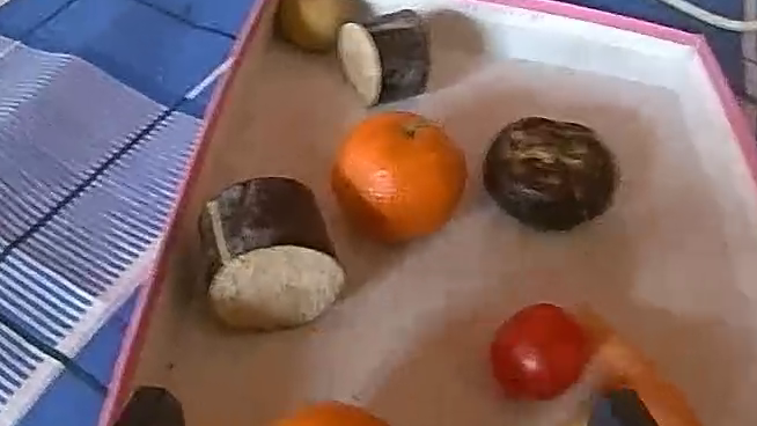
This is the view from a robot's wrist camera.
[request] The dark brown fruit near (x=552, y=176) width? A rough figure will do.
[reply] Approximately 4cm
